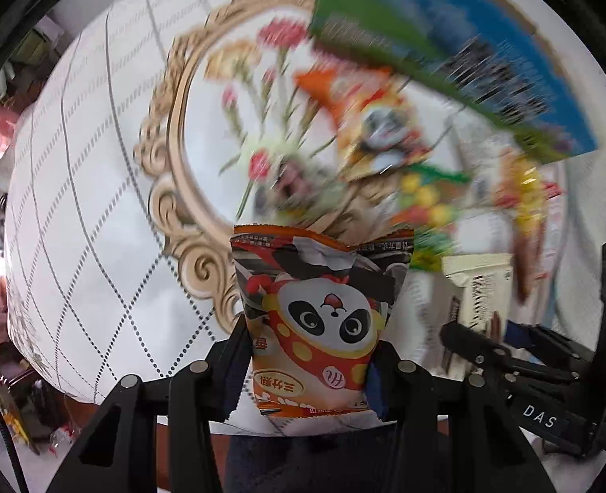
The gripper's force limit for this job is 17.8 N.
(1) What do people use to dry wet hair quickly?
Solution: A hair dryer
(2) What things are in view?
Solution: Snack packets, patterned tablecloth, blue and green package, black gripper parts
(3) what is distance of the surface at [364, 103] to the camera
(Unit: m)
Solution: It's about 0.159 m away.
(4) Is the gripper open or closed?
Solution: It is partly open, with its fingers on either side of a packet.
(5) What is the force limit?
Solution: The force limit is 17.8 N.
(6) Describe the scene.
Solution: Two black gripper fingers are at a snack packet with a cartoon panda on it, above a white tablecloth with a floral and gold scroll pattern. Several other colorful packets lie on the cloth, near a blue and green box or bag at the top. A second black robotic arm or gripper is visible on the right.
